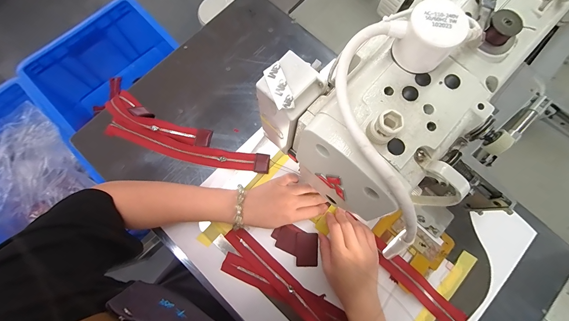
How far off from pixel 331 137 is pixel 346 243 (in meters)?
0.225

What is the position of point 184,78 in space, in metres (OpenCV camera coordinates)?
(-0.186, -0.151, 0.473)

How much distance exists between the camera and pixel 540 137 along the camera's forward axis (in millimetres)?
468

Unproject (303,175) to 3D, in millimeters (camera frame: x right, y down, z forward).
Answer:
(29, 23, 387)

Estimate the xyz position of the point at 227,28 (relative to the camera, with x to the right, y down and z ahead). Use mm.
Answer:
(-109, -250, 483)

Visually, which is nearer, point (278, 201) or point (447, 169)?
point (447, 169)

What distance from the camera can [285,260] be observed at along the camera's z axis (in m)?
0.409

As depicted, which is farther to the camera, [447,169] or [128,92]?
[128,92]

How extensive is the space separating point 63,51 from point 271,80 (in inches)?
32.82

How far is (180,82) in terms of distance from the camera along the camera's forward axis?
47.3 cm

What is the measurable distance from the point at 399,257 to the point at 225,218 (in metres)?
0.286

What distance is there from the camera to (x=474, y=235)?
43.1cm

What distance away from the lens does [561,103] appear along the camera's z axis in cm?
43.0

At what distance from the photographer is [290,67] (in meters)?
0.209

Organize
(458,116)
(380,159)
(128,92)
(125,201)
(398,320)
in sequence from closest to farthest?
(380,159)
(458,116)
(125,201)
(398,320)
(128,92)

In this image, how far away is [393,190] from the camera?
0.175 metres

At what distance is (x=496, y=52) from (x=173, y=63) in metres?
0.475

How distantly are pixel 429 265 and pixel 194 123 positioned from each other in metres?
0.463

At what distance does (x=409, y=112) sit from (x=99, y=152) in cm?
48.9

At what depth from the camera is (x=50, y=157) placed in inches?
24.01

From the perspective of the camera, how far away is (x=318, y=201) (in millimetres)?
404

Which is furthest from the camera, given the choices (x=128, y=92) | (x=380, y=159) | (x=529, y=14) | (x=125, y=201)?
(x=128, y=92)

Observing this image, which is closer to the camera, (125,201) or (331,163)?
(331,163)
